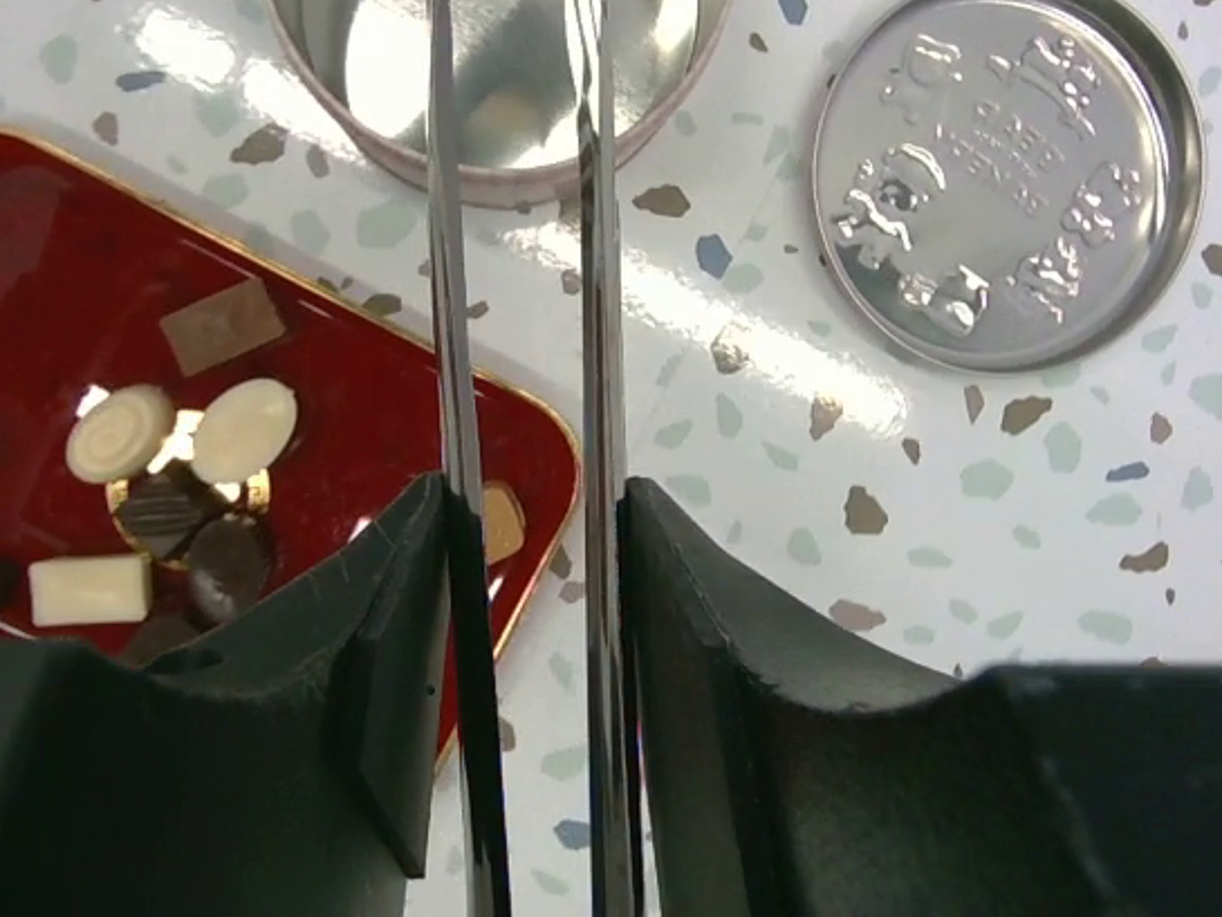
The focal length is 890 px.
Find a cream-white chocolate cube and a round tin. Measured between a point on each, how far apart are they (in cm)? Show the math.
Cream-white chocolate cube: at (104, 590), depth ≈ 28.8 cm
Round tin: at (1010, 142), depth ≈ 31.0 cm
Gap across the image ≈ 34.6 cm
Depth gap = 31.0 − 28.8 = 2.2 cm
Straight-line distance = √(gap across the image² + depth gap²) = √(34.6² + 2.2²) = 34.7 cm
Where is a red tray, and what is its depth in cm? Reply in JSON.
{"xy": [19, 288], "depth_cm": 29.7}
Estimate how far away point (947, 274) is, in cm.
31.2
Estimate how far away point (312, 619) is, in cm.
8.6
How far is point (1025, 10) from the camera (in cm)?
30.8
